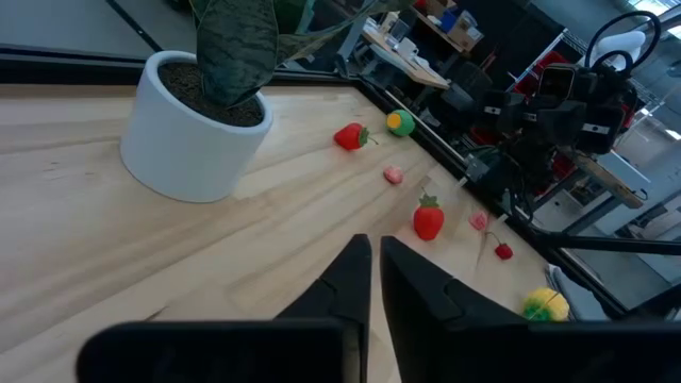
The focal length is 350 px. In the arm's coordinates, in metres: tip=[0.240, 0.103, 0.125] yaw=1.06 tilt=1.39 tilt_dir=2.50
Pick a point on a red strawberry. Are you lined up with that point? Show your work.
Red strawberry: pixel (429, 216)
Going straight down, the gripper lands: below the picture
Gap right in the picture ≈ 0.187 m
Gap up in the picture ≈ 0.276 m
Picture right, in the arm's axes = (cos(yaw), sin(yaw)) = (cos(1.06), sin(1.06)) = (0.489, 0.872)
Picture up, in the arm's axes = (-sin(yaw), cos(yaw)) = (-0.872, 0.489)
Move = gap right × picture right + gap up × picture up = 0.187 × (0.489, 0.872) + 0.276 × (-0.872, 0.489) = (-0.149, 0.298) m
New position = tip + move = (0.240, 0.103) + (-0.149, 0.298) = (0.091, 0.401) m
Distance to move = √((-0.149)² + 0.298²) = 0.333 m
Lined up (within 0.02 m)? 0.333 ≥ 0.02, so no
